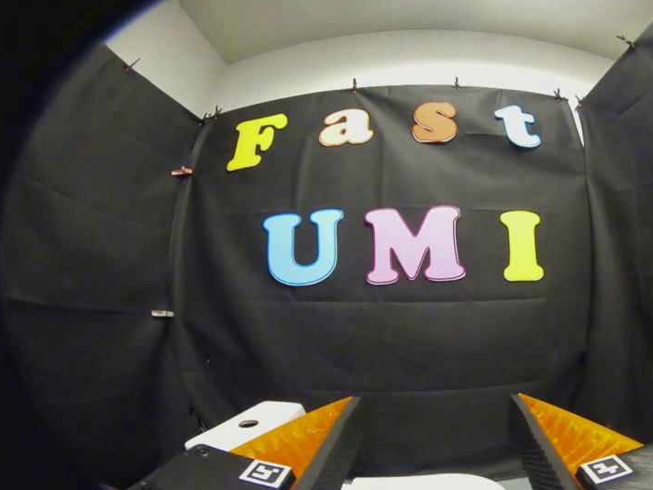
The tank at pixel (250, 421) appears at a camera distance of 545 mm.
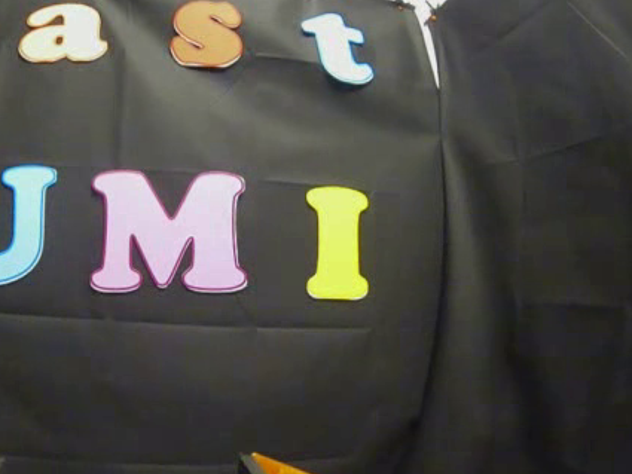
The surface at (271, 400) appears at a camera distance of 1020 mm.
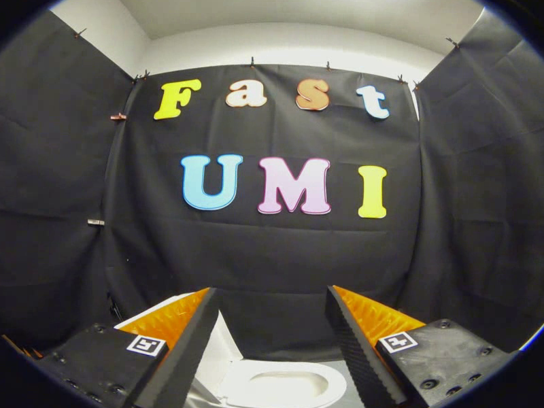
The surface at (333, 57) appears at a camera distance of 1320 mm.
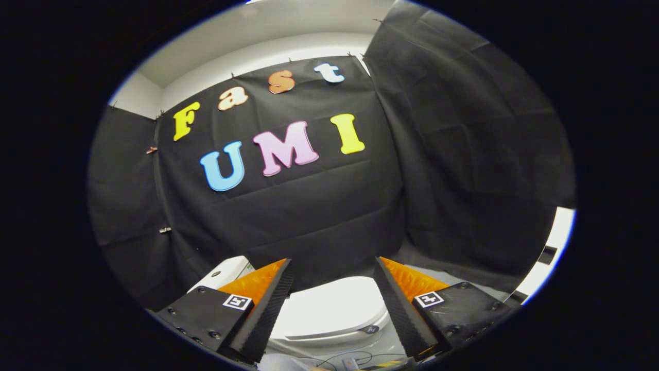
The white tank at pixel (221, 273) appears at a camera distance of 404 mm.
